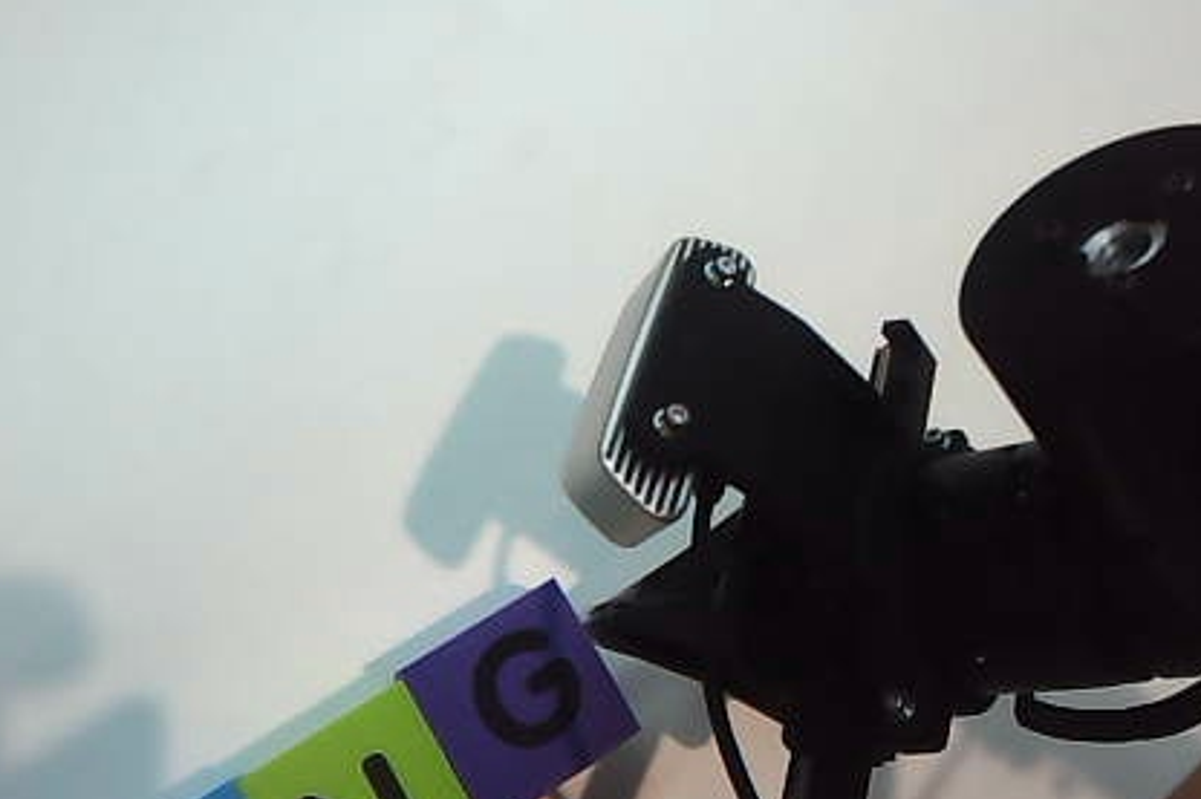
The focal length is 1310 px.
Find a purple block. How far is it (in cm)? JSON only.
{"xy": [518, 696], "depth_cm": 36.6}
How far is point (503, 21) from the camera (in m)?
0.476
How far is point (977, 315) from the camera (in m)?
0.242
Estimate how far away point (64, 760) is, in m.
0.383
